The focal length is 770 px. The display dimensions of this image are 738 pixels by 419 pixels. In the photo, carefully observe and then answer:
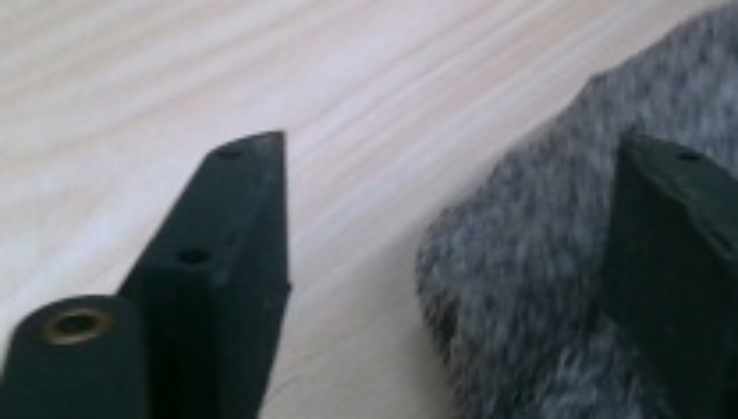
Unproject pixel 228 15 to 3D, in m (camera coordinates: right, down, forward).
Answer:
(-0.036, -0.050, 0.198)

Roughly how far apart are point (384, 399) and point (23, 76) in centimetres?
11.5

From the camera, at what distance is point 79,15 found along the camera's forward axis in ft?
0.638

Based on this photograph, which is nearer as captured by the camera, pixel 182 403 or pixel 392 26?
pixel 182 403

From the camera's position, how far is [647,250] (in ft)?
0.302

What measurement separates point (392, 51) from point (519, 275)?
0.077 meters

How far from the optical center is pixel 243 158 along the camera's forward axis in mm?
100

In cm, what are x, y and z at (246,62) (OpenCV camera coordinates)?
(-3.1, -3.7, 19.2)

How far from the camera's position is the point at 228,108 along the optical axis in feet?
0.607

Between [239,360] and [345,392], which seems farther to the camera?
[345,392]

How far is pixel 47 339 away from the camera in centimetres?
6.9

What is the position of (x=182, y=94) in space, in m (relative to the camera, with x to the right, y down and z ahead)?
(-0.045, -0.028, 0.186)

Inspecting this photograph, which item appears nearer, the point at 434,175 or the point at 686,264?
the point at 686,264

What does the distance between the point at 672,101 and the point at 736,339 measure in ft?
0.299

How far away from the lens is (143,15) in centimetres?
19.6

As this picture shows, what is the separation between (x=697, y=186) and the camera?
8.7 centimetres

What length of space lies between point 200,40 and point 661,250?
0.139 m

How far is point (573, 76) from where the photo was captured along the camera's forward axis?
197mm

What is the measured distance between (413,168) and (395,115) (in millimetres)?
15

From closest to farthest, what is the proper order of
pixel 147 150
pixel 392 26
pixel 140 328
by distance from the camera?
1. pixel 140 328
2. pixel 147 150
3. pixel 392 26

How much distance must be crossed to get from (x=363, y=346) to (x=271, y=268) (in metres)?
0.068

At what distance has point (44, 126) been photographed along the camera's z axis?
179 mm

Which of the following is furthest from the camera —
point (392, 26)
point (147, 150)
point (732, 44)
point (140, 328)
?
point (392, 26)
